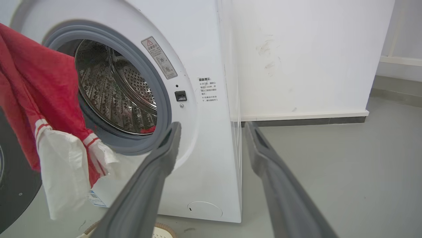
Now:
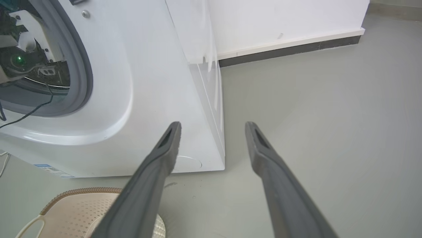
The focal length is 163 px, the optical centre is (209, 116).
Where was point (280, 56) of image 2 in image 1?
[294, 125]
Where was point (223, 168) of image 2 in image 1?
[239, 220]
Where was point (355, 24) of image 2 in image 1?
[360, 107]
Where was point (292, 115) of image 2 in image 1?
[304, 180]
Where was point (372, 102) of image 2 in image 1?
[376, 177]
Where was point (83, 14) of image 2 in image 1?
[180, 105]
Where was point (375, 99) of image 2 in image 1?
[379, 175]
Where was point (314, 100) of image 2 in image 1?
[323, 169]
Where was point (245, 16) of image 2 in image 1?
[266, 93]
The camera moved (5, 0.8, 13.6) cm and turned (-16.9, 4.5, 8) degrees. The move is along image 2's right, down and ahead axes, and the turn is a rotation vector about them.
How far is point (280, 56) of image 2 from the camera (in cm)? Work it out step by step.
Match in image 1: (294, 125)
Lens distortion: small
Without the rotation = (294, 125) rotated by (16.9, -4.5, -8) degrees = (278, 66)
Parallax in y = 66 − 56 = 10 px
Pixels from centre = 66 − 116 = -50 px
Depth = (focal length × move down − pixels from centre × move ahead) ÷ parallax = (163 × 0.8 − (-50) × 13.6) ÷ 10 = (130.4 − (-680)) ÷ 10 = 810.4 ÷ 10 = 81.0 cm
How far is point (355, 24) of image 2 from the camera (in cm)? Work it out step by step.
Match in image 1: (360, 107)
Lens distortion: too large to triangulate
Estimated depth ≈ 68.3 cm
